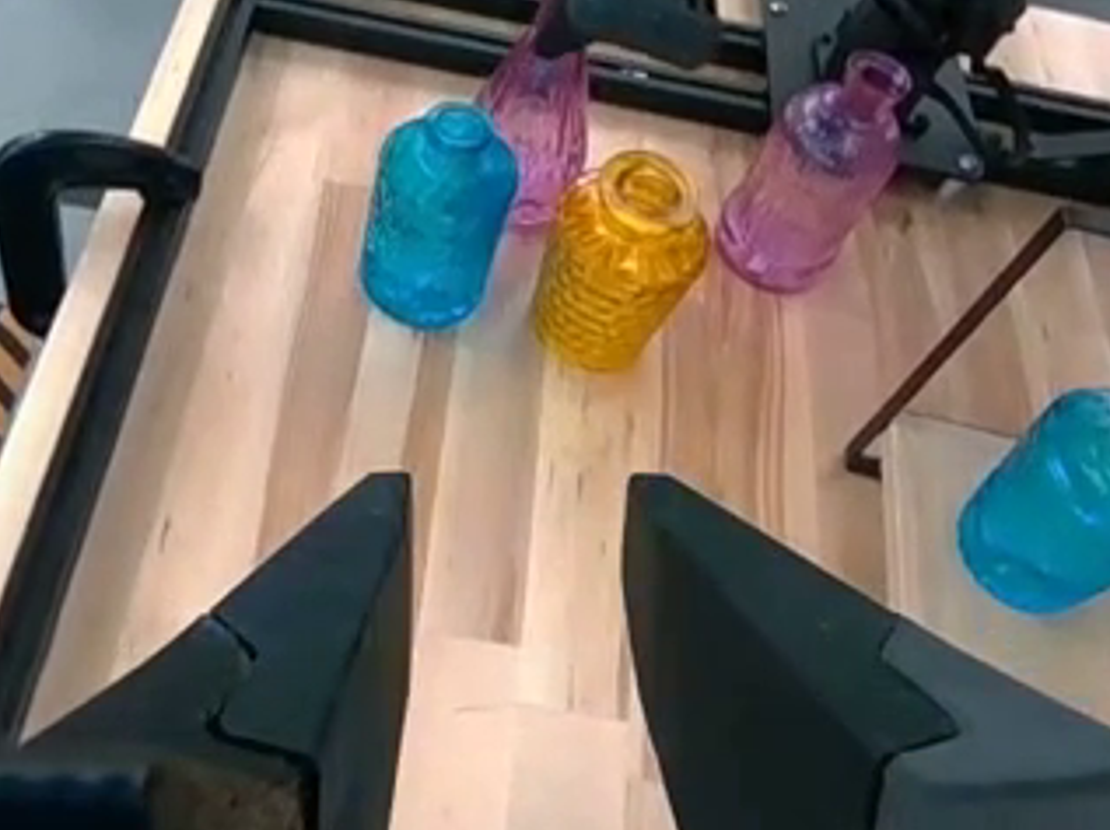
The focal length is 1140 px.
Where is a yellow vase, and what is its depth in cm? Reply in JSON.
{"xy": [628, 243], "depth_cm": 48.8}
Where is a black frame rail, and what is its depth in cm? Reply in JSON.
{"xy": [390, 5], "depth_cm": 68.3}
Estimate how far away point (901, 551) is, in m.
0.47
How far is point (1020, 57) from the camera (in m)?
0.75
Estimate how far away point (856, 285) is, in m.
0.61
